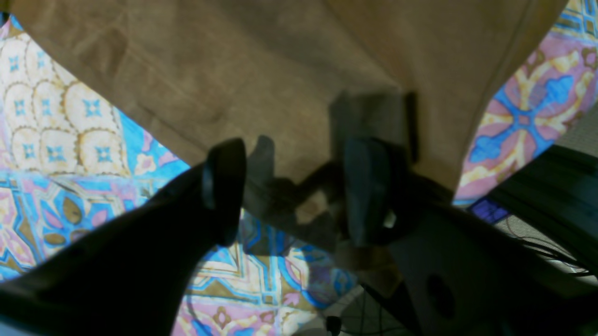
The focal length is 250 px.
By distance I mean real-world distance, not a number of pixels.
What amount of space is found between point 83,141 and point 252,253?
0.129 metres

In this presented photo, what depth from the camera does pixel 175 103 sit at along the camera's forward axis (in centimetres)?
14.5

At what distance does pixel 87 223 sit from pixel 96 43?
0.390ft

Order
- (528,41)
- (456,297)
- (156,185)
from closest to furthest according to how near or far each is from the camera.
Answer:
(456,297) < (528,41) < (156,185)

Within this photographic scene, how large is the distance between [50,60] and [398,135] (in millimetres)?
202

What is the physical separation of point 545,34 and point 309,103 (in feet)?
0.386

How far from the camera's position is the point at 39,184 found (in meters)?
0.171

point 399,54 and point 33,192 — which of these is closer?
point 399,54

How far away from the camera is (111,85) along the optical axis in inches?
5.75

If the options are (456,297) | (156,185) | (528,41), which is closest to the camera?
(456,297)

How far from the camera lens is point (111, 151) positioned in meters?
0.159

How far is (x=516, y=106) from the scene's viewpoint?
0.426ft

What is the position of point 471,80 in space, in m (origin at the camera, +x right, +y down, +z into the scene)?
(0.077, -0.041, 0.116)

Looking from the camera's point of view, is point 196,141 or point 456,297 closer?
point 456,297

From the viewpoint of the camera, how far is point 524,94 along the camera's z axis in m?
0.128

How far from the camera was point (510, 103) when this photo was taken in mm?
130

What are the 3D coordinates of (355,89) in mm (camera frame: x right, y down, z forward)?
(26, -40, 126)

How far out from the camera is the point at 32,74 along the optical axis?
149 mm

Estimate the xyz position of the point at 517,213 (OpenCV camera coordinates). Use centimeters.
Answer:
(20.3, 4.1, 23.8)

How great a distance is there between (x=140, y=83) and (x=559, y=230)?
0.305 m

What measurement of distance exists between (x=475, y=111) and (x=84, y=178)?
233 mm

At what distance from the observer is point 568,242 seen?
0.588 feet
